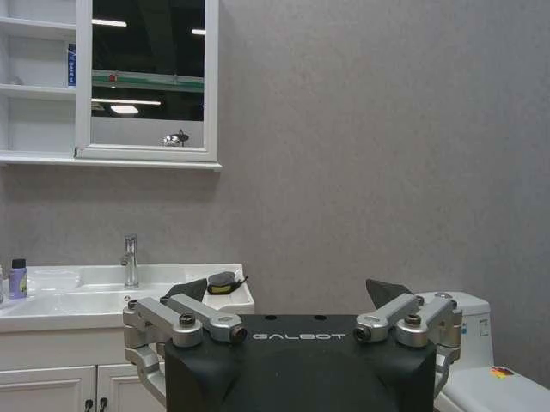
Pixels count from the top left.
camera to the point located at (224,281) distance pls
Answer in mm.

About 1128 mm.

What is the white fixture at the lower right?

A toilet

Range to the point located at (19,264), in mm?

About 1039 mm.

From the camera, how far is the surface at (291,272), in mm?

About 1372 mm.

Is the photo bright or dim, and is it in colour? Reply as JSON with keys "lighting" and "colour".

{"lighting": "dim", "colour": true}

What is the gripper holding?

Nothing

